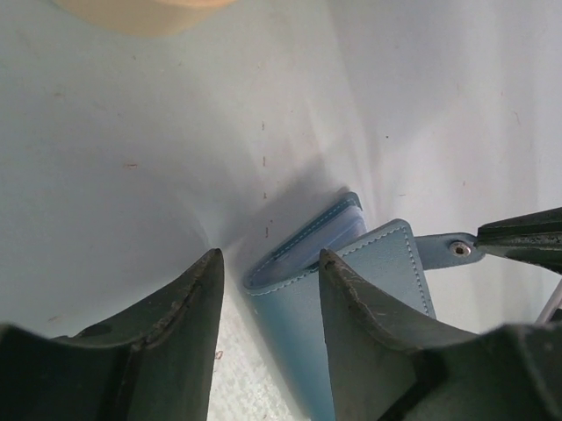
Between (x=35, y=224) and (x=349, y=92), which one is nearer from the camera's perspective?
(x=35, y=224)

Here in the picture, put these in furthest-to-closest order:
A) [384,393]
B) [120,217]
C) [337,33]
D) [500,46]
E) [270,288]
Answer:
[500,46] > [337,33] > [270,288] > [120,217] > [384,393]

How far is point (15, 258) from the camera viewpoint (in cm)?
11.0

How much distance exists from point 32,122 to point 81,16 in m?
0.036

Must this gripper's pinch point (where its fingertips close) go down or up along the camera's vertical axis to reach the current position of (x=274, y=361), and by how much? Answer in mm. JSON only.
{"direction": "down", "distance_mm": 55}

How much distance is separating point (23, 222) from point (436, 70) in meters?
0.235

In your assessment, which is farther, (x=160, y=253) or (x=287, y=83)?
(x=287, y=83)

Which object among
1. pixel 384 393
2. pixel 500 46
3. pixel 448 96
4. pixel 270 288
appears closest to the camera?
pixel 384 393

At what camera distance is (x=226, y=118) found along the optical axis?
0.491 ft

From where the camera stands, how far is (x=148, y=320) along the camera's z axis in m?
0.078

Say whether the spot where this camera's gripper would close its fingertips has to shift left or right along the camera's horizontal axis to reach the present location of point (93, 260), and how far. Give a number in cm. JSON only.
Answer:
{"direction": "left", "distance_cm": 5.9}

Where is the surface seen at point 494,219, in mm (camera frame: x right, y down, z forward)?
(179, 8, 318)

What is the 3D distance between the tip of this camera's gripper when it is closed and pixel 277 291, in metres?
0.015

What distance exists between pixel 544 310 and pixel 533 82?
0.839 feet

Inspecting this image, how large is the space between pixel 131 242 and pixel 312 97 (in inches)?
4.06

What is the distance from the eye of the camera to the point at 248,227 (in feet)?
0.533

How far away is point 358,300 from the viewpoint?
91 mm

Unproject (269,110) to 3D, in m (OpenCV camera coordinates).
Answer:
(-0.005, -0.043, 0.162)

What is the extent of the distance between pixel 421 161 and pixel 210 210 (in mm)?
151

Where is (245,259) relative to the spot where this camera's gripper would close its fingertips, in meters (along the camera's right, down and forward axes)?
(-0.011, 0.003, 0.014)

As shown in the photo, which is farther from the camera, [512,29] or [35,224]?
[512,29]

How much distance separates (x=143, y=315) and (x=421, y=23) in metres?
0.225

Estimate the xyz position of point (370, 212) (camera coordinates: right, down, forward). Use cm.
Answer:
(5.0, 0.1, 21.3)

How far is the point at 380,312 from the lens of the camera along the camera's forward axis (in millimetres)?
83

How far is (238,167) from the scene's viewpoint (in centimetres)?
15.6

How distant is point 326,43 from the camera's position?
0.178m

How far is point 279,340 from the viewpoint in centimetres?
16.6
